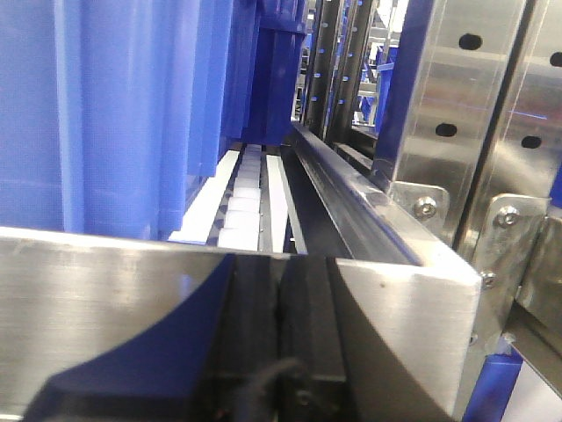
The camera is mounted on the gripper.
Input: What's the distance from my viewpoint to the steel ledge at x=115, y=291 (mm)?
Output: 153 mm
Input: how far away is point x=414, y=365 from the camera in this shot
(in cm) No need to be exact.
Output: 17 cm
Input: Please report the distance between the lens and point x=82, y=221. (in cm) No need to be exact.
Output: 17 cm
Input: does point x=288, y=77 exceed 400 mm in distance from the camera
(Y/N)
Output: Y
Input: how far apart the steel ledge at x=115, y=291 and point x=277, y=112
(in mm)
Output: 525 mm
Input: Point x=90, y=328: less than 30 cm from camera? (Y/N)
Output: Y
